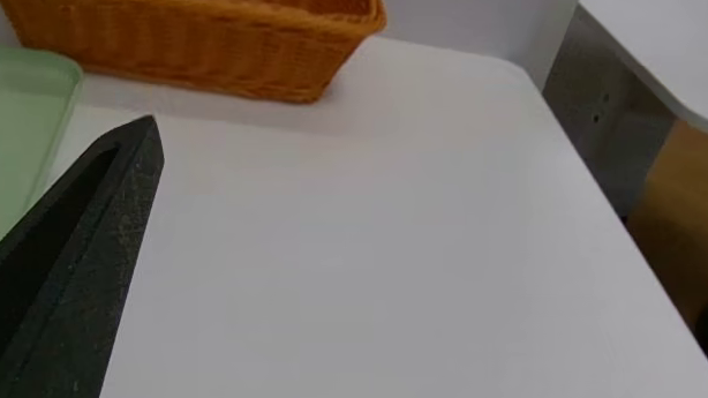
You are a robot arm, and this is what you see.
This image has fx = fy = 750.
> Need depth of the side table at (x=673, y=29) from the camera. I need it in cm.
100.6 cm
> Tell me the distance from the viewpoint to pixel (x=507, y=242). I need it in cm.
50.6 cm
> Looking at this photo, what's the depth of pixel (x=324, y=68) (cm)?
56.3 cm
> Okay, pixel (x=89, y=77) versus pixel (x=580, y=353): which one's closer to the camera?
Pixel (x=580, y=353)
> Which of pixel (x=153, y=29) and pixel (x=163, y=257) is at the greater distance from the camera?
Pixel (x=153, y=29)
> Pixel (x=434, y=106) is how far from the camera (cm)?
64.8 cm
